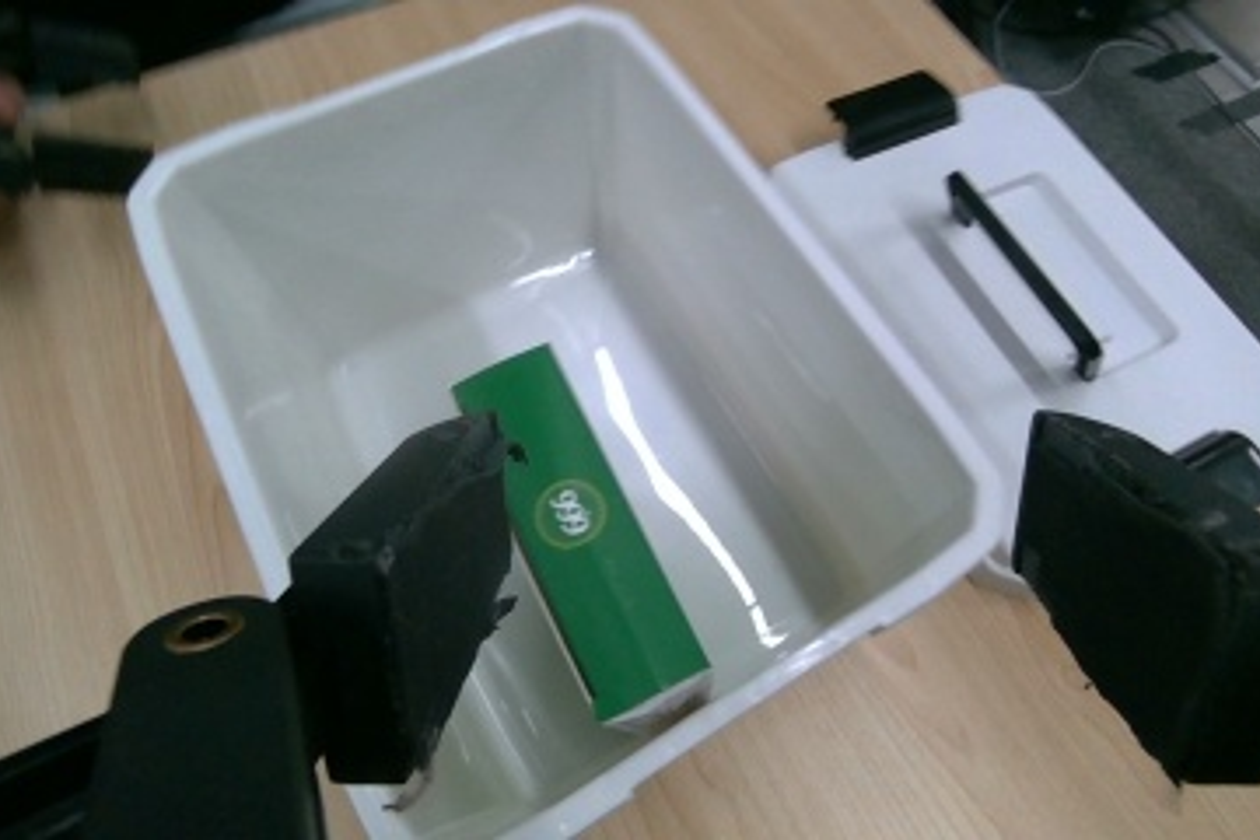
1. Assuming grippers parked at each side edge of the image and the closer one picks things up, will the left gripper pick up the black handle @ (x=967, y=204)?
no
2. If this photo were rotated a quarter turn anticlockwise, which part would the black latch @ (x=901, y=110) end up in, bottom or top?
top
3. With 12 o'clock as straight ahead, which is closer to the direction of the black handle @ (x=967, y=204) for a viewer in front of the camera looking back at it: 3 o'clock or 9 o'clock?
9 o'clock
